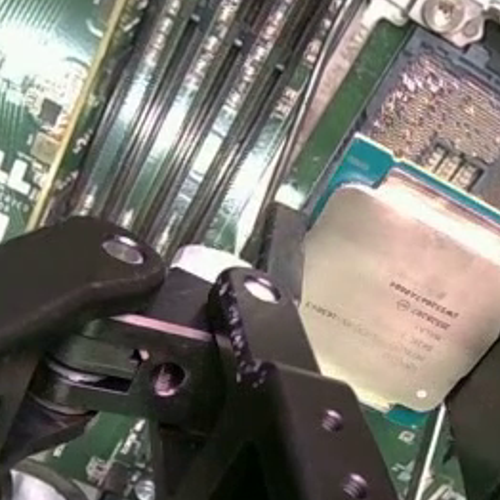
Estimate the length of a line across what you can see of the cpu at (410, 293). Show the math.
True size ≈ 4.3 cm
Endpoints: (306, 233), (492, 341)
Size in the image = √((492 − 306)² + (341 − 233)²) = 215 px
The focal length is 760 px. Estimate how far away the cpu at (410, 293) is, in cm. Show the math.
Depth = focal length × true size / size in the image = 760 × 4.3 / 215 = 15.2 cm
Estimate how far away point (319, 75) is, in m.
0.169
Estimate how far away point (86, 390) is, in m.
0.100
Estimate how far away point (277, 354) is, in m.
0.097
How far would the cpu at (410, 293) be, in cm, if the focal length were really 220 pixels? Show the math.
Depth = focal length × true size / size in the image = 220 × 4.3 / 215 = 4.4 cm
